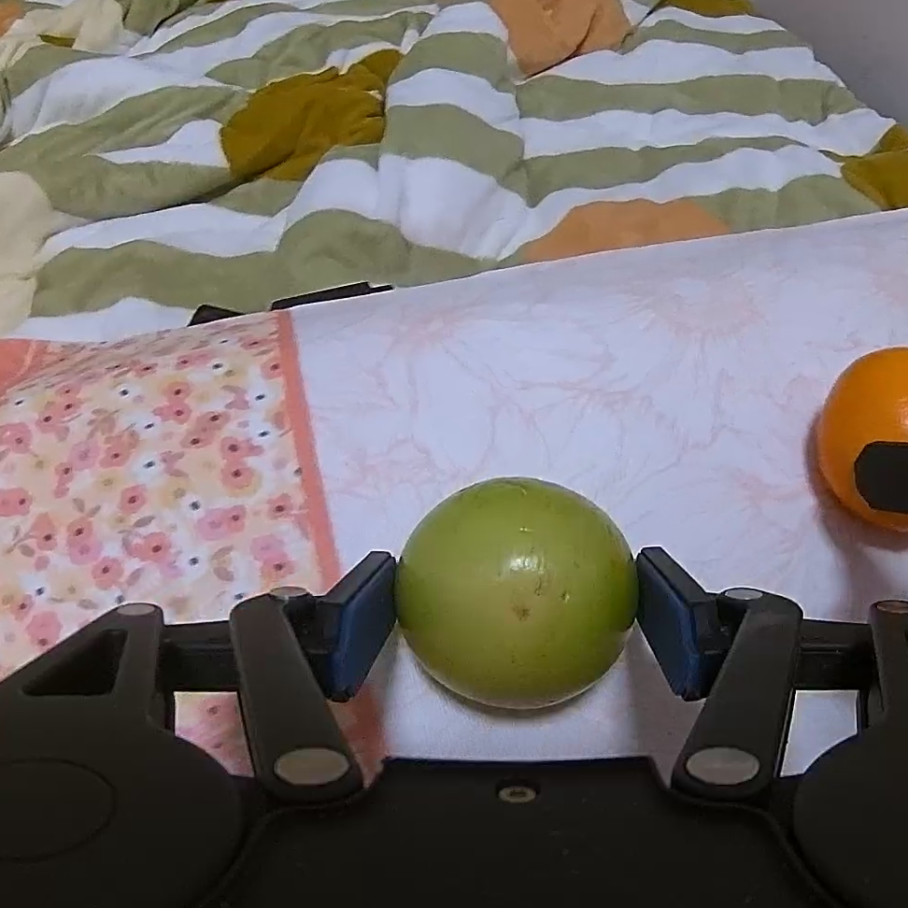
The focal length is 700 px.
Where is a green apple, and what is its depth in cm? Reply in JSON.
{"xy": [517, 585], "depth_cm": 12.7}
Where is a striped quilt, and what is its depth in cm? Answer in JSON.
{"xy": [169, 125], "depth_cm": 53.4}
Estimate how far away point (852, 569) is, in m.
0.195
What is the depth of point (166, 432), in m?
0.188
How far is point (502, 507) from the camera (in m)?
0.137
